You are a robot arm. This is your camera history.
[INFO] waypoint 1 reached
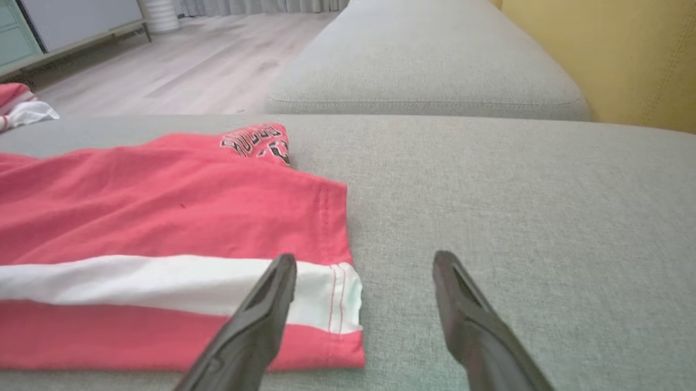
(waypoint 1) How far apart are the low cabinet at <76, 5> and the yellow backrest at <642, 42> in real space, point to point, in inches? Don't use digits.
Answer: one hundred nine inches
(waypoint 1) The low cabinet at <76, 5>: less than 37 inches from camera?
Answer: nope
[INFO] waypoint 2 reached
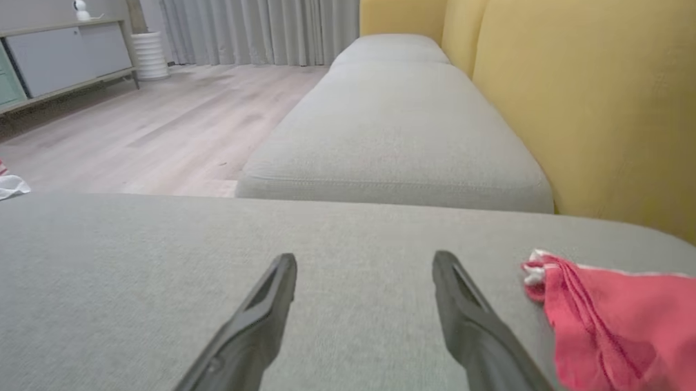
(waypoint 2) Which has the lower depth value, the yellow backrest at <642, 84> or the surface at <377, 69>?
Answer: the yellow backrest at <642, 84>
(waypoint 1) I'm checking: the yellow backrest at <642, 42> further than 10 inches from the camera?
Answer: yep
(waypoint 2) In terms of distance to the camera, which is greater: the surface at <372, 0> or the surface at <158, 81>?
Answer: the surface at <158, 81>
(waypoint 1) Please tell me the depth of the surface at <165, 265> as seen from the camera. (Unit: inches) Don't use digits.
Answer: seven inches
